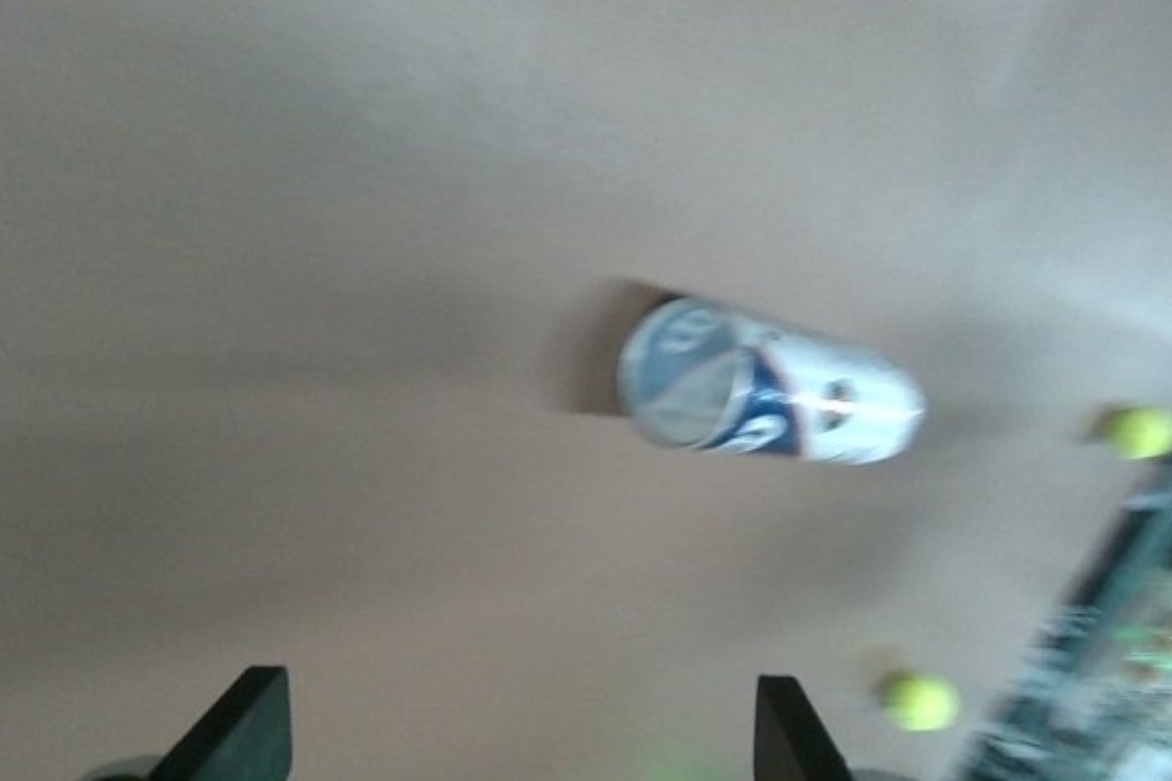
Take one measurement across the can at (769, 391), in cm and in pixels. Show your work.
True span ≈ 6.8 cm
Endpoints: (764, 451), (776, 323)
Span in the image = √((776 - 764)² + (451 - 323)²) = 129 px
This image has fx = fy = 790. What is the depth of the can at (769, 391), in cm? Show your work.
Depth = focal length · true span / span in the image = 790 · 6.8 / 129 = 41.6 cm
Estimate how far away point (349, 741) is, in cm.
42.3
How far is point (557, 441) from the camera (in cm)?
41.8
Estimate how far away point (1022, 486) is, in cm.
95.8
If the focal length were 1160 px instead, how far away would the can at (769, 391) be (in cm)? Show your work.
Depth = focal length · true span / span in the image = 1160 · 6.8 / 129 = 61.1 cm
